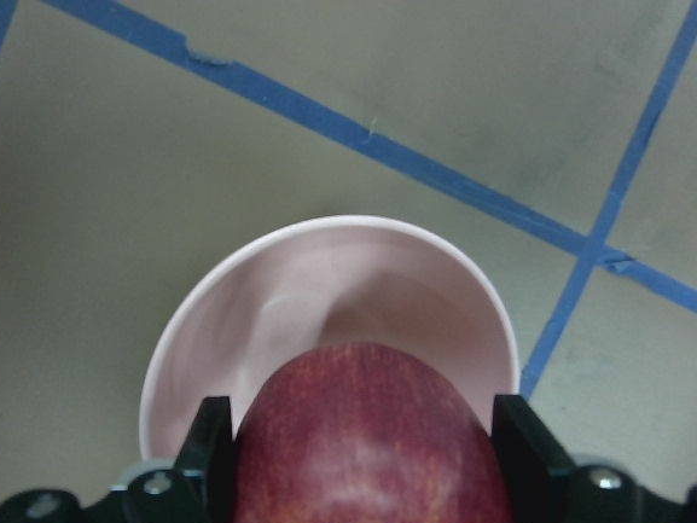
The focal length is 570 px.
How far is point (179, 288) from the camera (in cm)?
20.3
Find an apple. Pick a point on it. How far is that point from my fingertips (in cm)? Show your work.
Where the fingertips would meet: pixel (361, 425), depth: about 15.9 cm
Apple: pixel (367, 480), depth: about 12.3 cm
Ahead = object depth - fingertip depth = 12.3 - 15.9 = -3.6 cm
Right of the fingertips: about -0.1 cm
Down from the fingertips: about 0.3 cm
Total distance = sqrt(ahead^2 + right^2 + down^2) = sqrt((-3.6)^2 + (-0.1)^2 + 0.3^2) = 3.6 cm
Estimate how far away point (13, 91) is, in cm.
17.5
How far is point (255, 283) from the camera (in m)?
0.206
